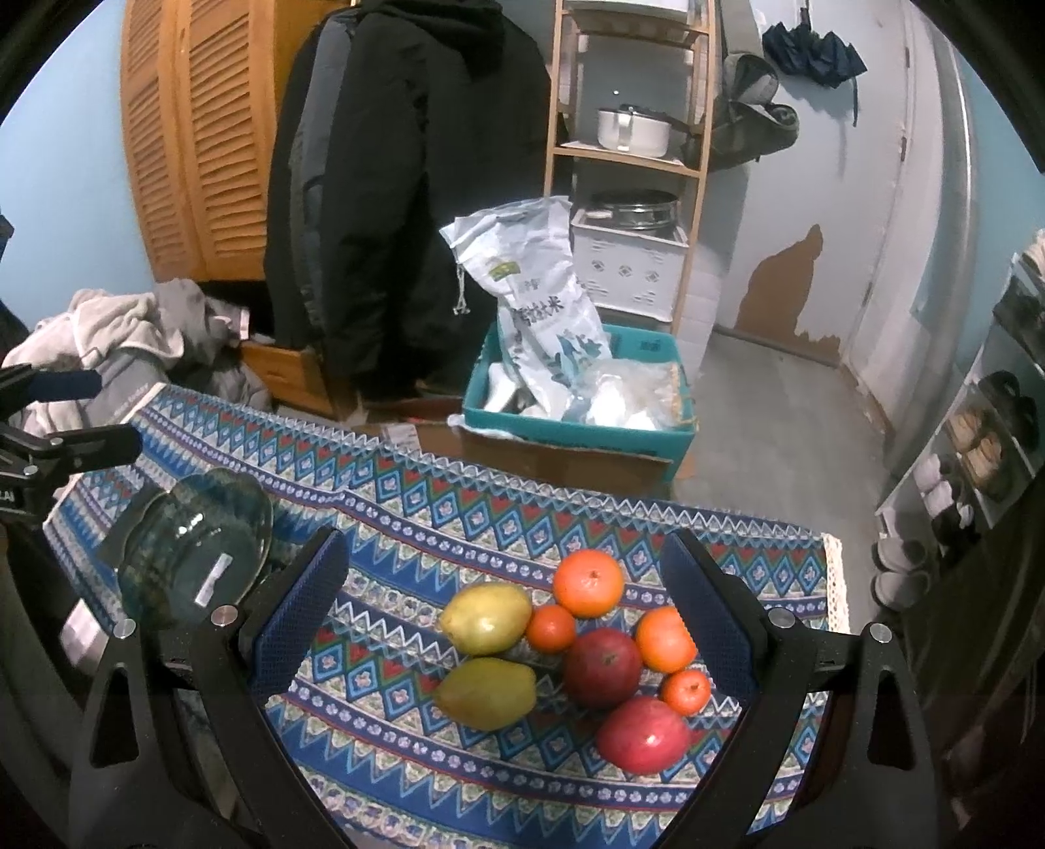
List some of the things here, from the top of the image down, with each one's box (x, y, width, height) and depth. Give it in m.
1. black jacket: [320, 0, 230, 397]; 0.501 m
2. white cooking pot: [598, 106, 73, 52]; 0.583 m
3. white plastic bag: [440, 197, 171, 222]; 0.615 m
4. white storage box: [572, 210, 115, 113]; 0.697 m
5. teal plastic basket: [463, 325, 232, 156]; 0.744 m
6. orange fruit: [553, 549, 71, 69]; 0.332 m
7. orange fruit: [525, 604, 51, 50]; 0.314 m
8. orange fruit: [635, 606, 62, 68]; 0.288 m
9. red pomegranate: [564, 628, 79, 81]; 0.275 m
10. orange fruit: [660, 669, 51, 48]; 0.260 m
11. red pomegranate: [596, 696, 95, 79]; 0.216 m

